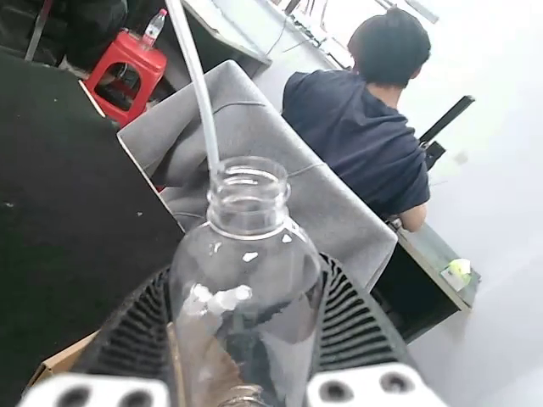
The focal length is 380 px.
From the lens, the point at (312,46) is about 98 in away.
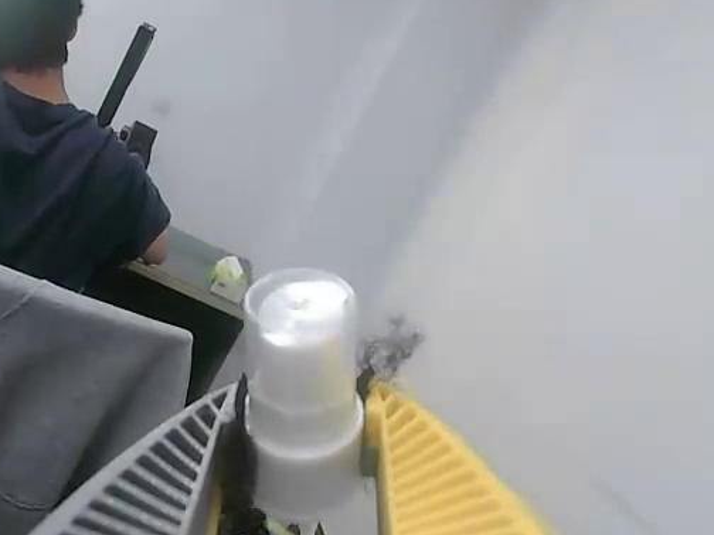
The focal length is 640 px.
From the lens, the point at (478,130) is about 74 in away.
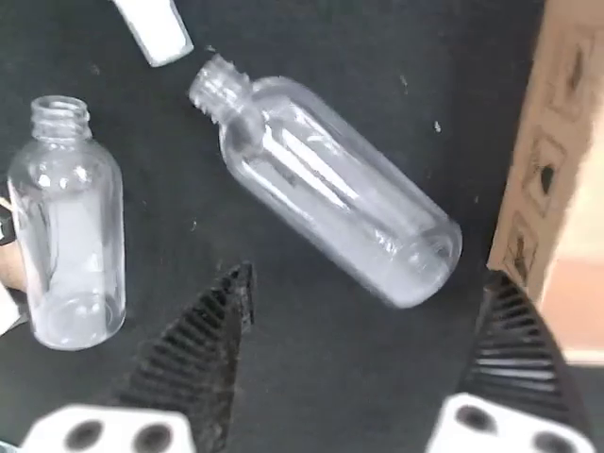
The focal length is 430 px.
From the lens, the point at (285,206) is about 7 in away.
